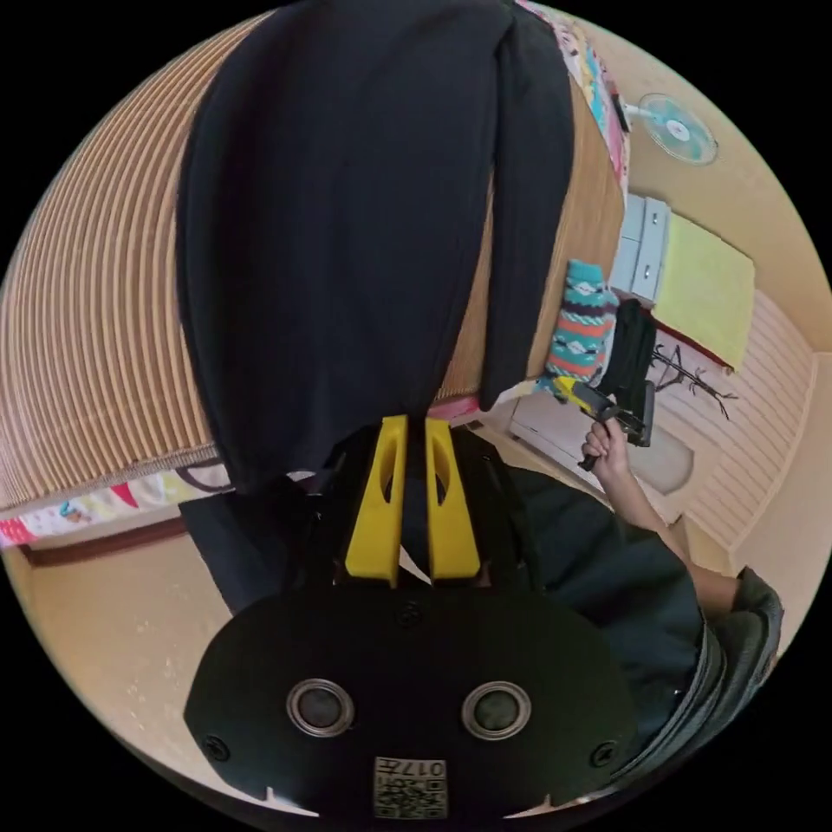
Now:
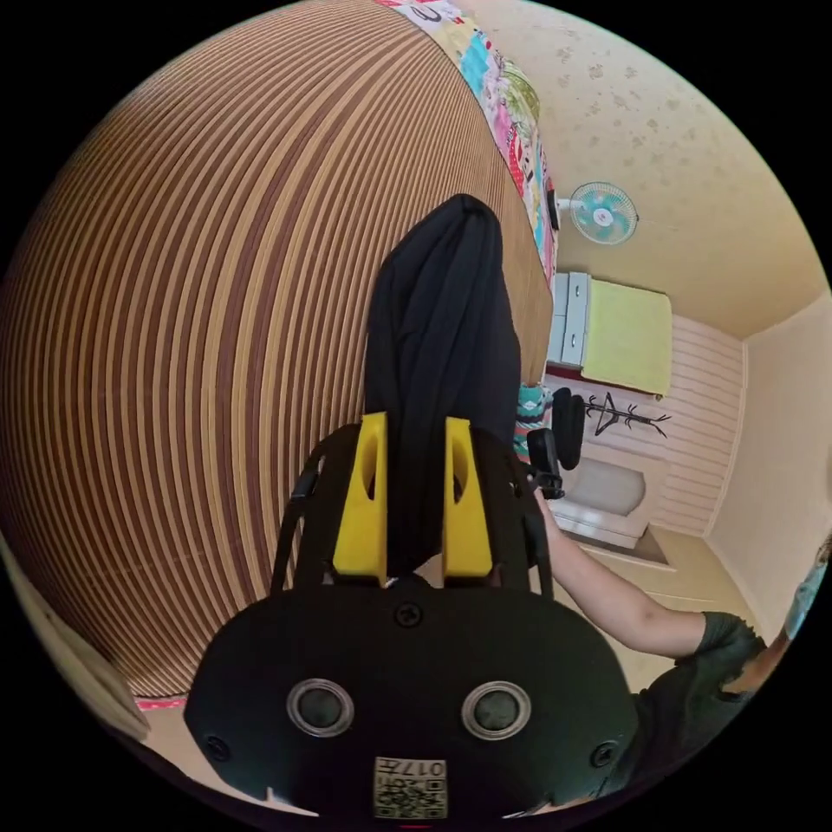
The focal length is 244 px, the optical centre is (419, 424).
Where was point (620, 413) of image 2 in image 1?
[687, 374]
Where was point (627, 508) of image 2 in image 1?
[667, 486]
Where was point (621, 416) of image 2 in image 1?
[687, 377]
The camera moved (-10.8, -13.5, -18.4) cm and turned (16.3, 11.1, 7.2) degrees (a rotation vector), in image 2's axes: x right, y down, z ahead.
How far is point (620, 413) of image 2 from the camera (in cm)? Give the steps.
In image 1: (687, 374)
Lens distortion: too large to triangulate
Depth by eye ~ 183.5 cm
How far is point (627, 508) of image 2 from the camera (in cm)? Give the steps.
In image 1: (667, 486)
Lens distortion: too large to triangulate
Depth by eye ~ 191.9 cm
